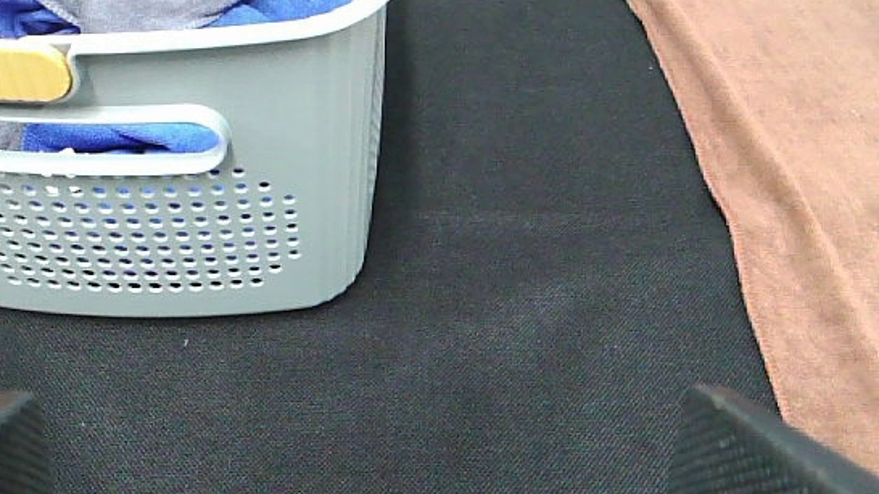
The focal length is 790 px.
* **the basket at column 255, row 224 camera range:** 0.367 metres
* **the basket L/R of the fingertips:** left
